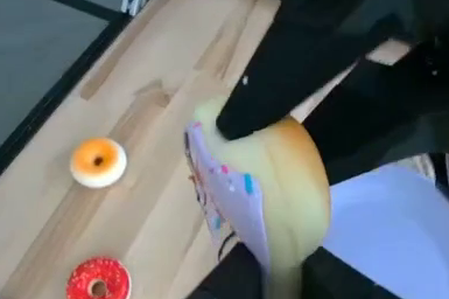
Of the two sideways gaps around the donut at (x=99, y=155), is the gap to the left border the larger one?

no

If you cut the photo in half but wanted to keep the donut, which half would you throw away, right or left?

right

